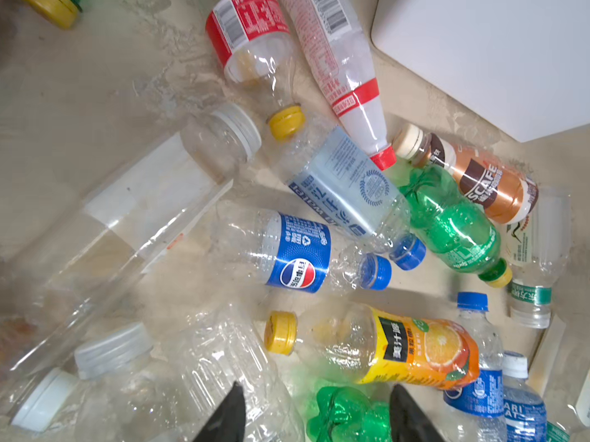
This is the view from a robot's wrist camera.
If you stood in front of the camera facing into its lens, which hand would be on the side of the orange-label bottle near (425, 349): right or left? left
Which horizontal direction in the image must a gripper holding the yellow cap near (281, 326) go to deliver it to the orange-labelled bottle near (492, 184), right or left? right
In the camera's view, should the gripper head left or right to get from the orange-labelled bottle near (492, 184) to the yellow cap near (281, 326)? left
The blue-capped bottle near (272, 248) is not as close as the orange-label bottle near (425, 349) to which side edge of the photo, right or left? right
